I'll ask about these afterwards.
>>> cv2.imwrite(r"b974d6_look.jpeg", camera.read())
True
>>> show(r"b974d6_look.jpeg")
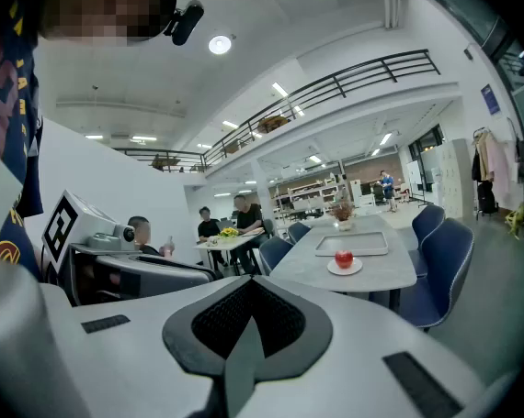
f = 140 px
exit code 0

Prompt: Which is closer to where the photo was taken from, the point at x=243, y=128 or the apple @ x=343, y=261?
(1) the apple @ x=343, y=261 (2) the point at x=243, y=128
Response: 1

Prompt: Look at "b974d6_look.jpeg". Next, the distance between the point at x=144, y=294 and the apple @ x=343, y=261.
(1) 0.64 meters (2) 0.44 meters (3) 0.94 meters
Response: 1

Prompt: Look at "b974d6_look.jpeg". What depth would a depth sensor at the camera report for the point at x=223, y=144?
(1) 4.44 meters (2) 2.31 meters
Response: 1

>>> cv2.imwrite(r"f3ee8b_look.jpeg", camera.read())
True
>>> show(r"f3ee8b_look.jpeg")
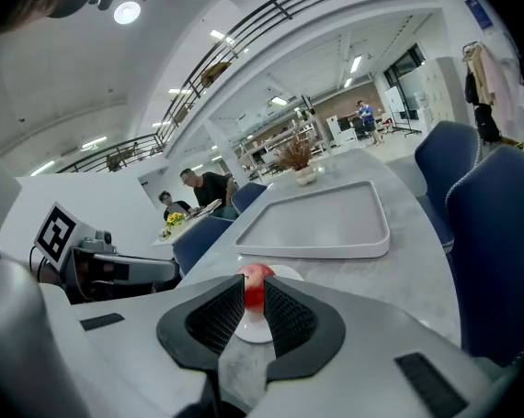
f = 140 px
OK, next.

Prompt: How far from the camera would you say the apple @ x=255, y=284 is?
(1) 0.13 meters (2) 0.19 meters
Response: 2

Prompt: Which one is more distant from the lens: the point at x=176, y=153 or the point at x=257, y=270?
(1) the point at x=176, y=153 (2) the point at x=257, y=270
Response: 1

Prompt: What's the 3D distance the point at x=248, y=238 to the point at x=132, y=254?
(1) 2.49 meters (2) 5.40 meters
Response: 1

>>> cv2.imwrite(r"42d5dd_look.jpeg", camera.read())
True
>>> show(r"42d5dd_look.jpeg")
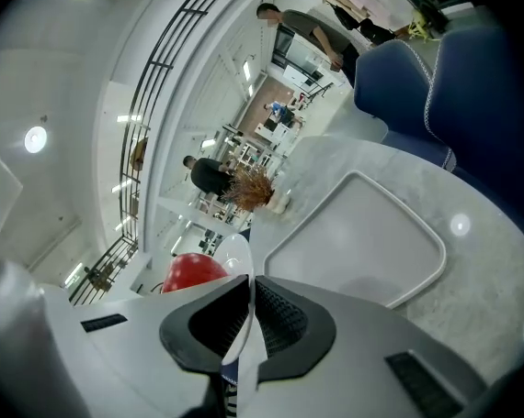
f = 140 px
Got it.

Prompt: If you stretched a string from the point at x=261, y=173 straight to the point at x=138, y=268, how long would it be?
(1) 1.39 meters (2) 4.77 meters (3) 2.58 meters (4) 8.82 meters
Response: 2

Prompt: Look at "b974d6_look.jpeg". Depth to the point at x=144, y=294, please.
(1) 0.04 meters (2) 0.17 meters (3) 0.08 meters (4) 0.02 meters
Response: 3

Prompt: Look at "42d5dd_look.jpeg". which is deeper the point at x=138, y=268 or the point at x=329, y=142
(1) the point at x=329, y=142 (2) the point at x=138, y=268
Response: 2

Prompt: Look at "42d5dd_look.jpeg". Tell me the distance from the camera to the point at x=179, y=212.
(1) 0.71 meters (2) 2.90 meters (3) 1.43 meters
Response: 2

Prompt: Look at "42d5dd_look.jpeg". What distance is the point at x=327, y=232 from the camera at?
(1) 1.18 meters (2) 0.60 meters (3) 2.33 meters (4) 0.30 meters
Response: 4

